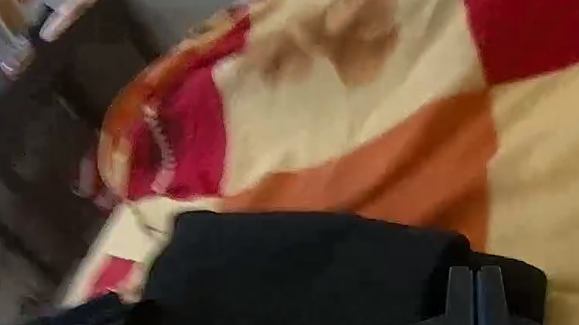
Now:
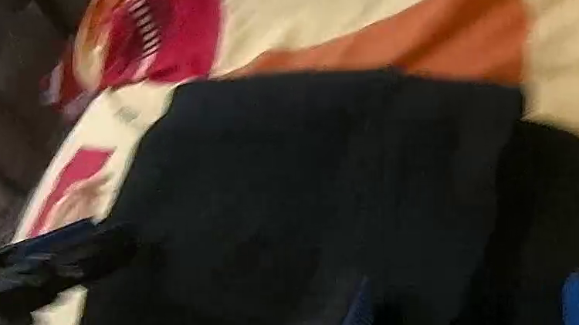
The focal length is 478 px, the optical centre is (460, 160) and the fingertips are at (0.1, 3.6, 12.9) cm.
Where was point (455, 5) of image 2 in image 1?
[426, 127]
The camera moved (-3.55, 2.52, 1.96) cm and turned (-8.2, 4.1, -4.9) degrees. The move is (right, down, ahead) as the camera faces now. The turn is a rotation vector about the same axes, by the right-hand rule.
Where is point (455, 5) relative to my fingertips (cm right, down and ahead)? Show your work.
Same point in image 1: (426, 127)
Lens distortion: small
Corrected for the turn = (426, 127) rotated by (8.2, -4.1, 4.9) degrees = (396, 52)
Parallax in x = 396 − 455 = -59 px
Pixels from centre = 396 − 460 = -64 px
Depth = (focal length × move right − pixels from centre × move ahead) ÷ parallax = (478 × (-3.55) − (-64) × 1.96) ÷ (-59) = (-1696.9 − (-125.44)) ÷ (-59) = -1571.46 ÷ (-59) = 26.6 cm
Right of the camera ≈ -0.3 cm
Down from the camera ≈ -9.0 cm
From the fingertips = (right, down, depth) − fingertips = (-0.3, -9.0, 26.6) − (0.1, 3.6, 12.9) = (-0.4, -12.6, 13.7) cm
If I closed now, would that point be between the fingertips? no
